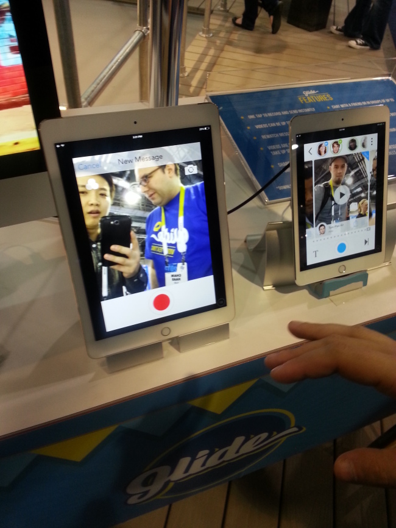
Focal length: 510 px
Input: So how long's the metal tablet stand at x=159, y=350?
Output: Around 0.143m.
